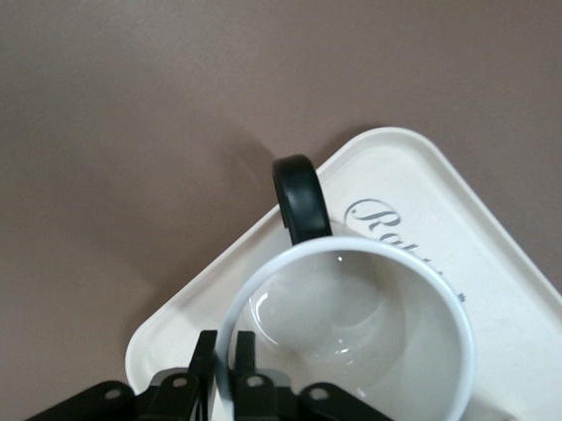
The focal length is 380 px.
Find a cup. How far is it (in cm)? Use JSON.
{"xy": [346, 311], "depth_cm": 21.8}
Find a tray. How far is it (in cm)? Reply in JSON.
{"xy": [390, 184], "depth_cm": 21.1}
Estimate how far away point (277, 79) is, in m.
0.210
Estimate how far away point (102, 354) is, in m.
0.233
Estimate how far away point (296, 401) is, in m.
0.114
